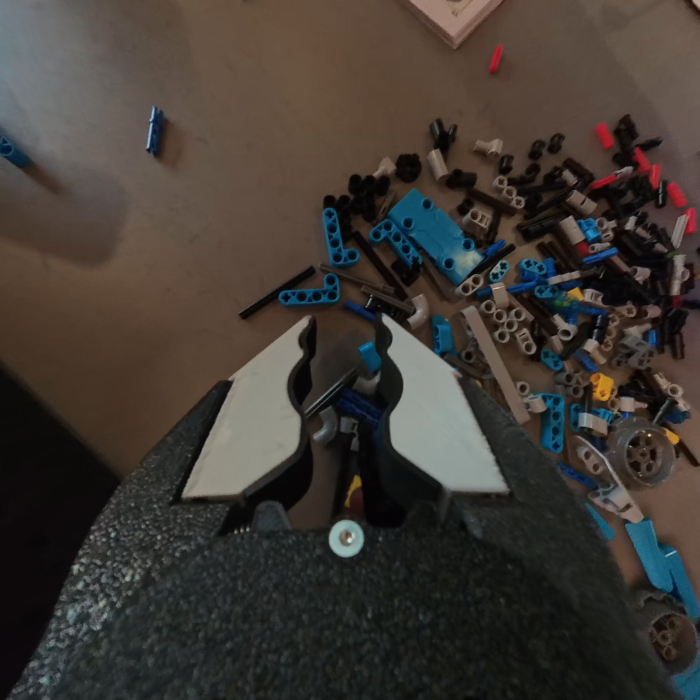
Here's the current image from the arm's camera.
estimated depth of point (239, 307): 16 cm
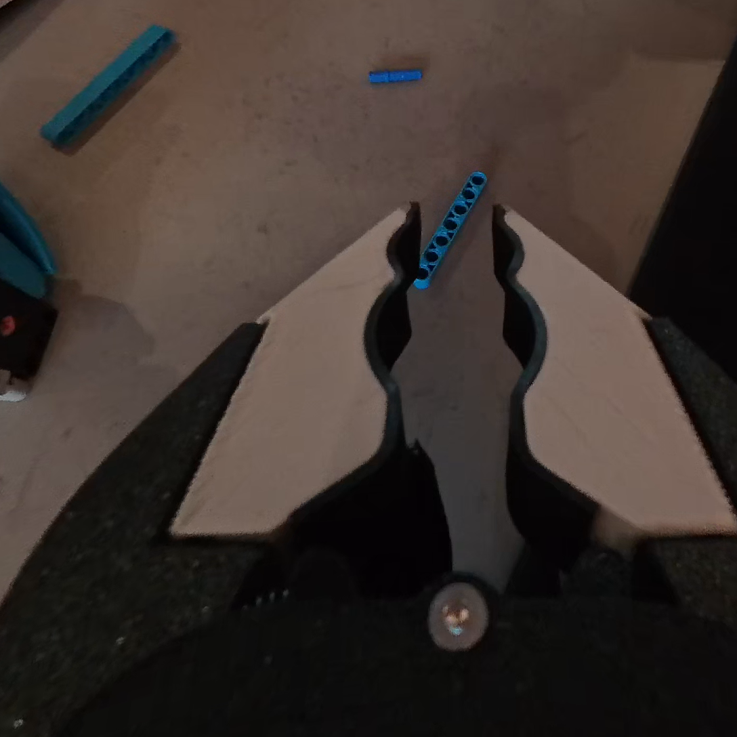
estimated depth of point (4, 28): 26 cm
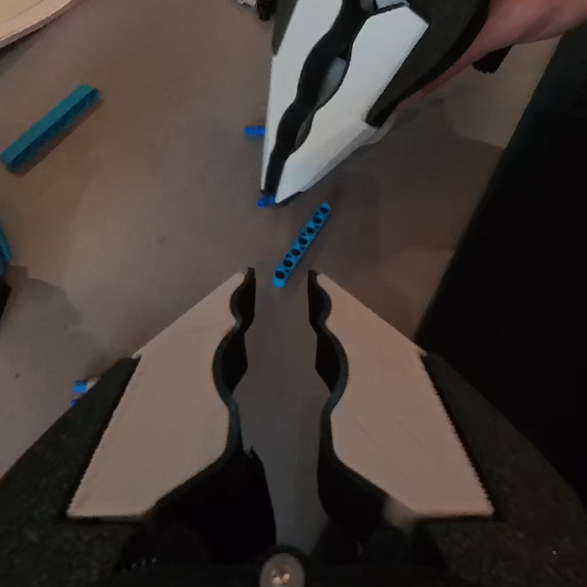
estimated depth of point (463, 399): 8 cm
